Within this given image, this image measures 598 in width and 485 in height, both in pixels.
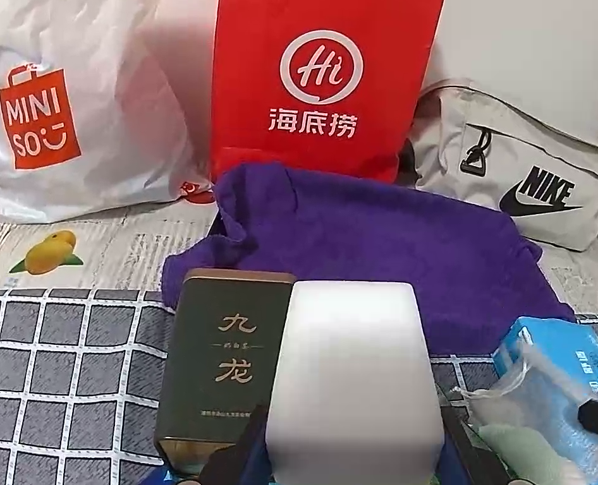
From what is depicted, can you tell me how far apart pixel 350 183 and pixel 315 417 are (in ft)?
1.206

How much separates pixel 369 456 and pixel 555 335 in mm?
236

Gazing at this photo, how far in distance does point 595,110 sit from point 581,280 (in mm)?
394

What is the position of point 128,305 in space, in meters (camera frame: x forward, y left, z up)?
(0.277, 0.132, -0.043)

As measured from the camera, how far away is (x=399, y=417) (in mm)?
94

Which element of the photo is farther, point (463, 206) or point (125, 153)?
point (463, 206)

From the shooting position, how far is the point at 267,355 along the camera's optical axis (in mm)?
203

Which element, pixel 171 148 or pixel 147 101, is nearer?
pixel 147 101

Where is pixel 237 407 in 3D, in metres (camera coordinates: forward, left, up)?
(0.175, 0.032, -0.079)

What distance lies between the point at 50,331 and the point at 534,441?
337 mm

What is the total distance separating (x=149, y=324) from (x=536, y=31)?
2.158 ft

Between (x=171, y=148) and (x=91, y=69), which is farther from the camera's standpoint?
(x=171, y=148)

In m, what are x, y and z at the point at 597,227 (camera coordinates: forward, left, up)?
(0.473, -0.452, 0.046)

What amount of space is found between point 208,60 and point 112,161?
8.13 inches

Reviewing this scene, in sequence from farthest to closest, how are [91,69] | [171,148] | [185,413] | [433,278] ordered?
[171,148] → [433,278] → [91,69] → [185,413]

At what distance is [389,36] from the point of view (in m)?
0.361

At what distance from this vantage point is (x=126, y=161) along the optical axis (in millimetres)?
355

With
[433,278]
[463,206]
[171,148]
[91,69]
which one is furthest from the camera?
[463,206]

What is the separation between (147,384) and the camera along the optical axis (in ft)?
0.773

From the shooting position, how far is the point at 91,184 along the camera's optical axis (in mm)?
347

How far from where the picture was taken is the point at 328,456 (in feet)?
0.297

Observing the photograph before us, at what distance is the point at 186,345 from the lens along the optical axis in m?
0.202

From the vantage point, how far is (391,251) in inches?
15.38
